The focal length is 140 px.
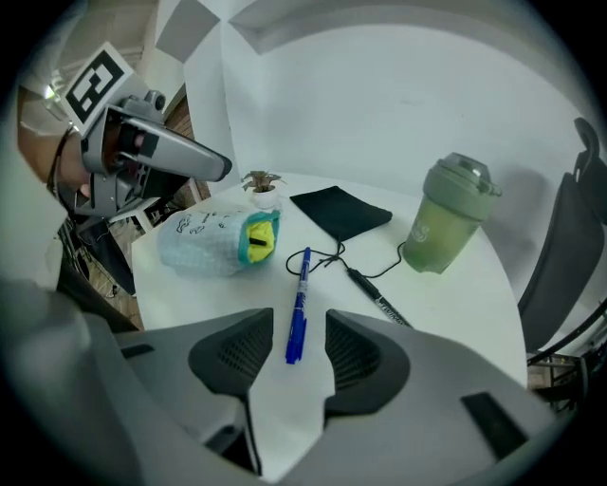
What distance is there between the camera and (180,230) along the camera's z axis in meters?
0.184

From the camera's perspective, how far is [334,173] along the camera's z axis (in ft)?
1.713

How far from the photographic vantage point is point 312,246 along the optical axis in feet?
0.724

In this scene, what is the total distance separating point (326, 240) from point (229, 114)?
0.606 metres

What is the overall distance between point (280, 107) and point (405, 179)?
1.862 ft

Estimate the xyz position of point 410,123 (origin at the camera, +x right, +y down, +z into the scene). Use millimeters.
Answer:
(327, -354, 303)

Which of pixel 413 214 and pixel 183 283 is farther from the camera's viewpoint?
pixel 413 214

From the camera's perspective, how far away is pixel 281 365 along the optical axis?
0.102 metres

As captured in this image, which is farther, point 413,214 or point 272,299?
point 413,214

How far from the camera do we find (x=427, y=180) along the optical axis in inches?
5.29

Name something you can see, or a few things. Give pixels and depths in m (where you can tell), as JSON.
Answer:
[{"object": "blue pen", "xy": [302, 280], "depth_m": 0.169}, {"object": "black pen", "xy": [379, 303], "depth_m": 0.139}, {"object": "thin black cord", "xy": [327, 259]}]

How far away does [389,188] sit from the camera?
1.442ft

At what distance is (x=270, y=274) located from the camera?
0.598 ft

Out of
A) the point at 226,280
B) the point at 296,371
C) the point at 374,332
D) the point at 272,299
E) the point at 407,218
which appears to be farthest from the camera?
the point at 407,218

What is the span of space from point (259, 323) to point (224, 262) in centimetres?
10.6

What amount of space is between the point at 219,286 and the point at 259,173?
0.752 ft

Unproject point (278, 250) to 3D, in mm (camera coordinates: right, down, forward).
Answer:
(-38, 16, 217)

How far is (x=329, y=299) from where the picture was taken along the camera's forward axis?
0.501 ft
